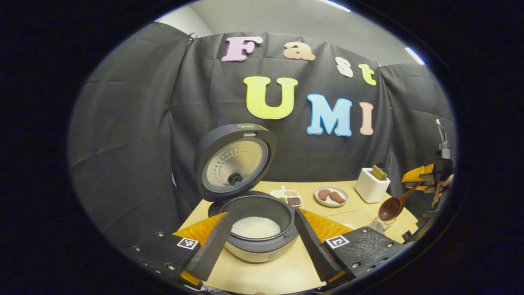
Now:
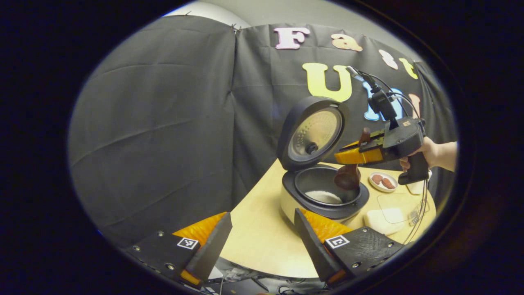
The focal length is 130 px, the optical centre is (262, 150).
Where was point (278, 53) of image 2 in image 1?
[222, 67]
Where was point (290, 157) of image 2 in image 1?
[210, 190]
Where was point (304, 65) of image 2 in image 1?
[246, 79]
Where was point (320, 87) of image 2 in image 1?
[259, 103]
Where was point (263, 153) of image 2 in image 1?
hidden
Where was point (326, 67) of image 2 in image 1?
[268, 80]
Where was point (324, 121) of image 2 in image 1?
[244, 150]
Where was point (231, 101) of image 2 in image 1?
[169, 121]
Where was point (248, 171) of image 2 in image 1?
[191, 193]
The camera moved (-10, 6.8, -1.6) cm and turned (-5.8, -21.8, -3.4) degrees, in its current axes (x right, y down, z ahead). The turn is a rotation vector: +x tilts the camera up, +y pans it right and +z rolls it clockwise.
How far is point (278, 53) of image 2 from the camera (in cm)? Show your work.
In image 1: (222, 67)
Lens distortion: too large to triangulate
Estimated depth: about 71.1 cm
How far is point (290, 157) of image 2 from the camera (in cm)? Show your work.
In image 1: (210, 190)
Lens distortion: too large to triangulate
Estimated depth: about 38.3 cm
